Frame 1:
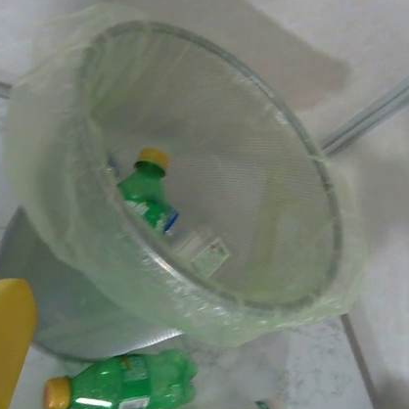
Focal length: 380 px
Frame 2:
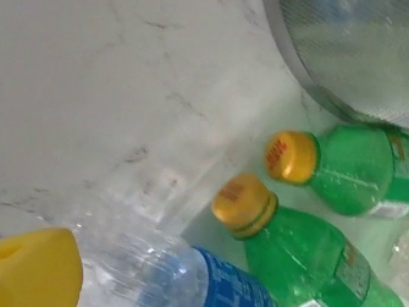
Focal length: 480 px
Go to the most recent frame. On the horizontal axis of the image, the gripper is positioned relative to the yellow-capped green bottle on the left.
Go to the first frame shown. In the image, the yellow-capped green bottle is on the left.
